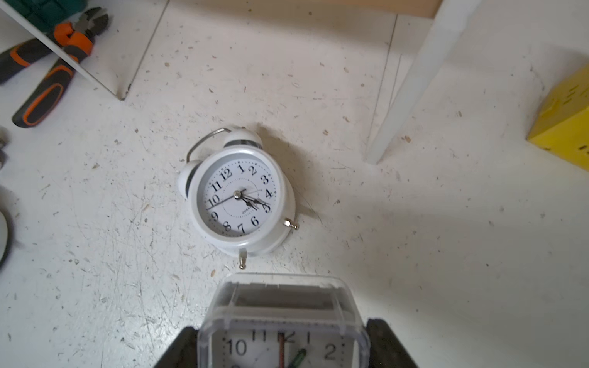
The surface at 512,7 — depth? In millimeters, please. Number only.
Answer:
296
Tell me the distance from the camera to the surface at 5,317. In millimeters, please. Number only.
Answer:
227
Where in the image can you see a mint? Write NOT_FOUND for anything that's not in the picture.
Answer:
NOT_FOUND
